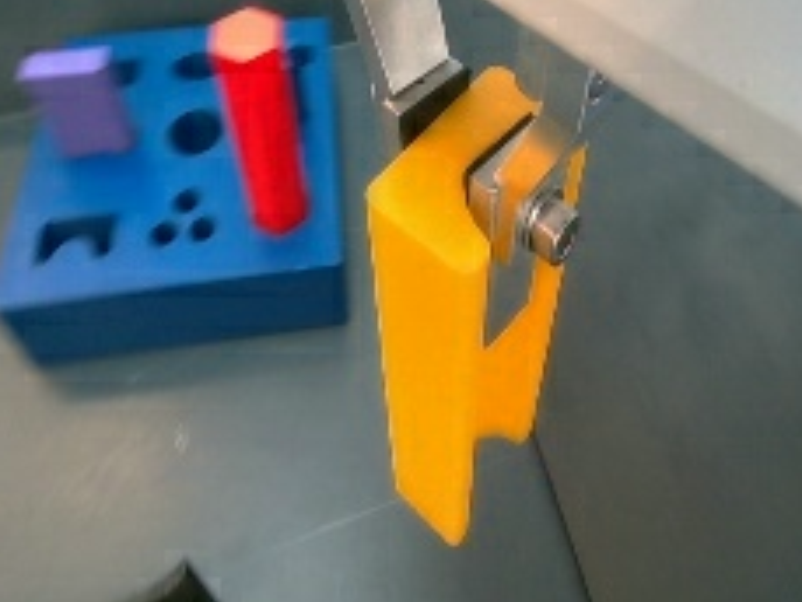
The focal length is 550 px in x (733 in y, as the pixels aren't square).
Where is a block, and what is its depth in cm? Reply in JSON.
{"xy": [75, 89], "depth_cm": 37.9}
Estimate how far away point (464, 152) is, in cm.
12.6
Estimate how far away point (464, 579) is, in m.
0.334
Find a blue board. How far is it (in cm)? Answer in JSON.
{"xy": [155, 243], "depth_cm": 38.4}
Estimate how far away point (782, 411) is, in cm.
26.6
